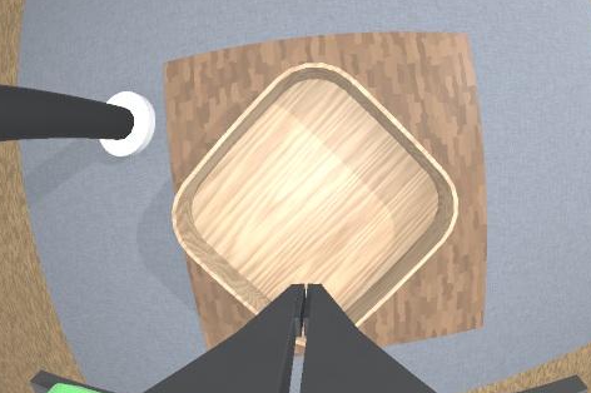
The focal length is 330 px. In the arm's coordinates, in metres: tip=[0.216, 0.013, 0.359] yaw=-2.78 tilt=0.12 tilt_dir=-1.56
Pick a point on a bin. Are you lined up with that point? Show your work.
Bin: at (314, 197)
Where the gripper would land: (313, 200)
Gap right in the picture ~ 0.002 m
Gap up in the picture ~ 0.005 m
Picture right, in the arm's axes = (cos(yaw), sin(yaw)) = (cos(-2.78), sin(-2.78)) = (-0.935, -0.354)
Picture up, in the arm's axes = (-sin(yaw), cos(yaw)) = (0.354, -0.935)
Move = gap right * picture right + gap up * picture up = 0.002 * (-0.935, -0.354) + 0.005 * (0.354, -0.935) = (0.000, -0.005) m
Target = tip + move = (0.216, 0.013) + (0.000, -0.005) = (0.216, 0.008) m
Distance to move = sqrt(0.000**2 + (-0.005)**2) = 0.005 m
Lined up (within 0.02 m)? 0.005 < 0.02, so yes
